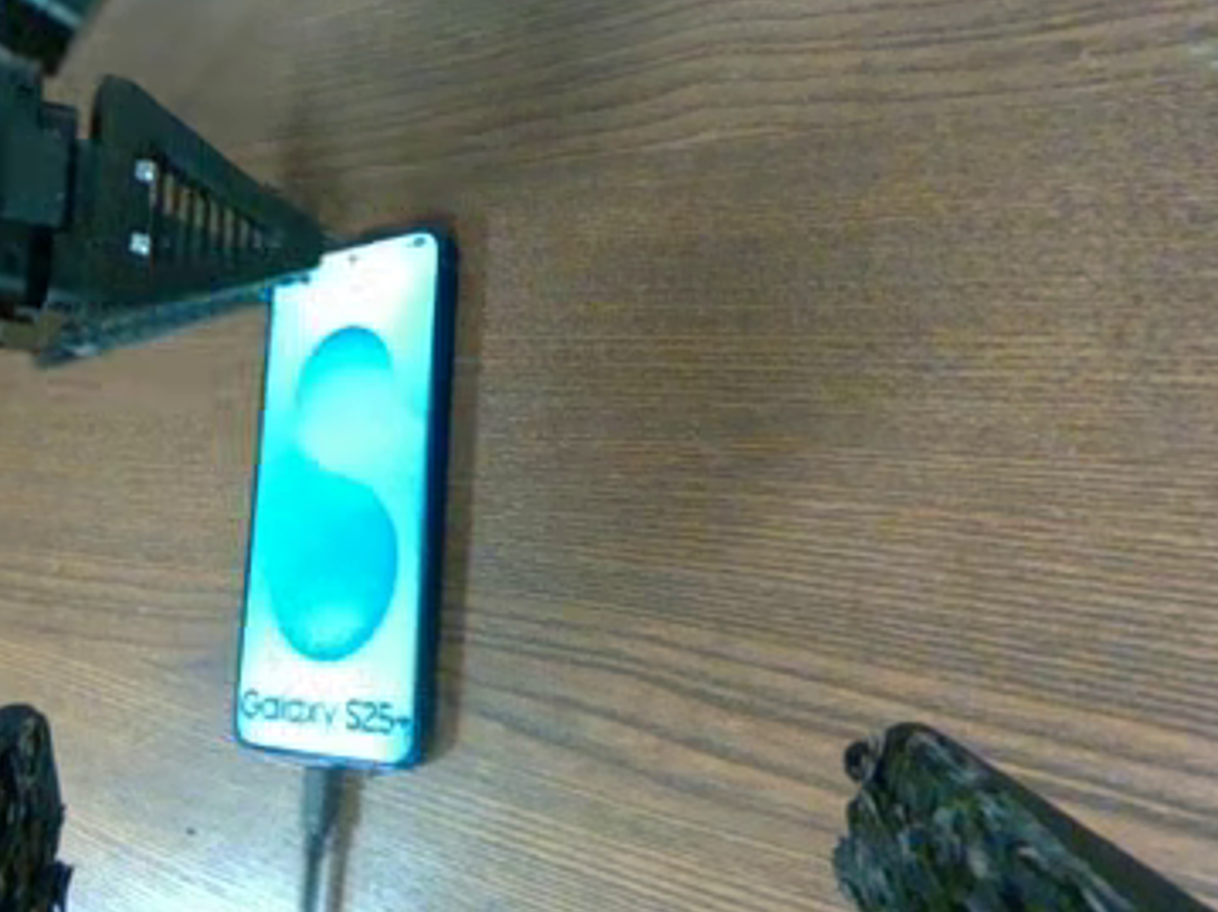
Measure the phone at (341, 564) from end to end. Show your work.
True size ≈ 15.7 cm
Edges: (331, 759), (358, 245)
Size in pixels = sqrt((358 - 331)^2 + (759 - 245)^2) = 515 px
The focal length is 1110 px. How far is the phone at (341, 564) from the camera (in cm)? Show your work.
Depth = focal length * true size / size in pixels = 1110 * 15.7 / 515 = 33.8 cm
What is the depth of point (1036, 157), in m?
0.243
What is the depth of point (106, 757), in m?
0.386
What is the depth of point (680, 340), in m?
0.288
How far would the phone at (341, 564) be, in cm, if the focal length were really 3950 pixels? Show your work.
Depth = focal length * true size / size in pixels = 3950 * 15.7 / 515 = 120.4 cm
